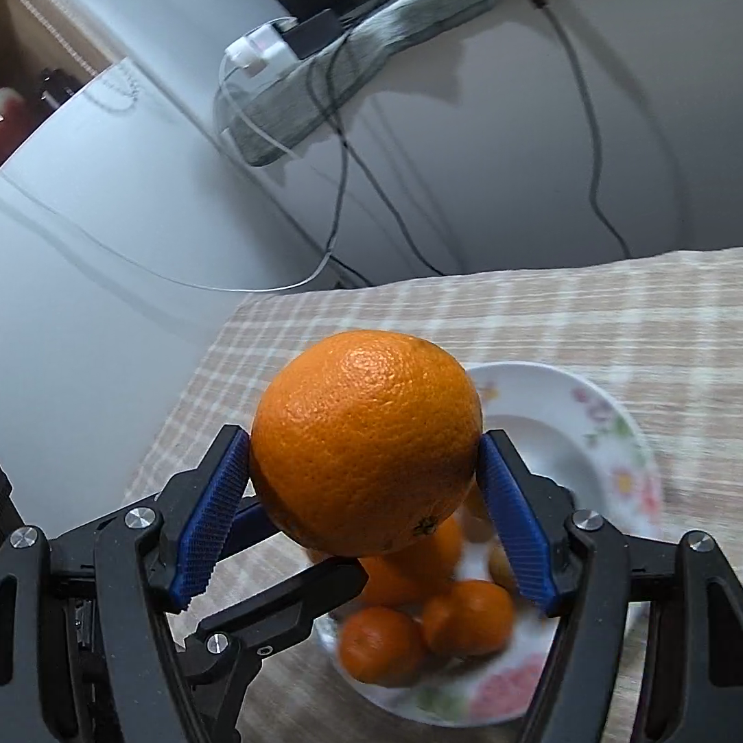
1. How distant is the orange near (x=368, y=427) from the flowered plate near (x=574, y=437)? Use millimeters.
Straight line: 122 millimeters.
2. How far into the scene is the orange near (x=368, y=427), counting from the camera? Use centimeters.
Estimated at 9.6 centimeters.
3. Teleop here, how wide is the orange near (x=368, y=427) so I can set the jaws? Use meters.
Probably around 0.060 meters.
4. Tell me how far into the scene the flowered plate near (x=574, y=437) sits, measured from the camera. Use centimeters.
Maybe 16.8 centimeters.
